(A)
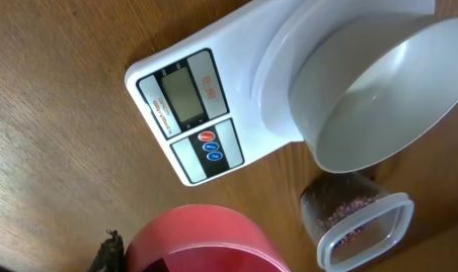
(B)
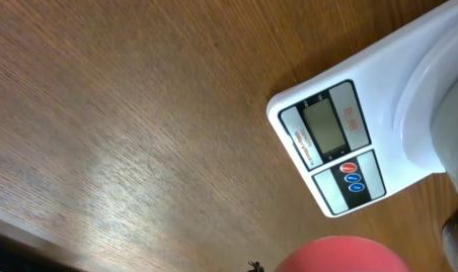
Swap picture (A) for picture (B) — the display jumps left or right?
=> Right
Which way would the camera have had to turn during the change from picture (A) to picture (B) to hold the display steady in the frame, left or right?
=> Right
